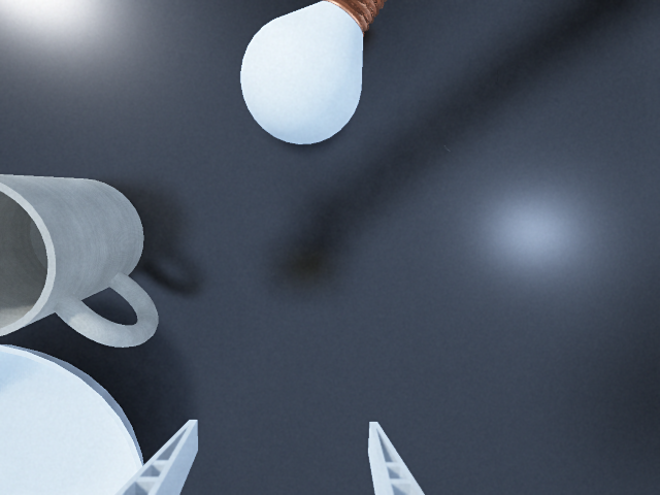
Query: What's the z-distance of the bowl near [60, 429] from the camera? Tell me briefly.
Result: 24.4 cm.
Query: Between point [61, 260] and point [601, 292], how much farther out is the latter? Tell me briefly.
Result: Roughly 8.9 cm.
Query: Tell me the distance between the camera and point [450, 139]. Tell me briefly.
Result: Roughly 23.1 cm from the viewpoint.
Query: In terms of depth, which comes first from the camera: the bulb near [307, 69] or point [154, 260]? Tell me briefly.
Result: The bulb near [307, 69], it seems.
